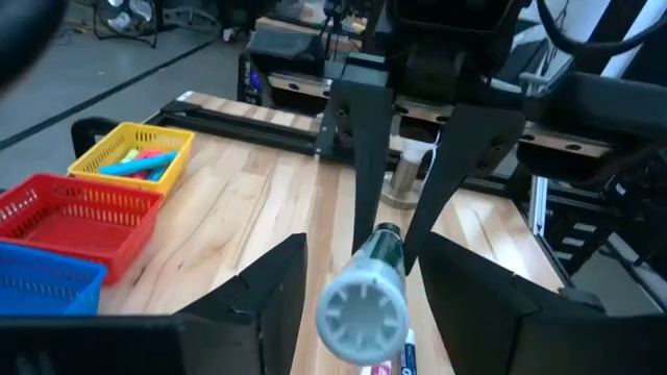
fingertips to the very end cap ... 0.040 meters
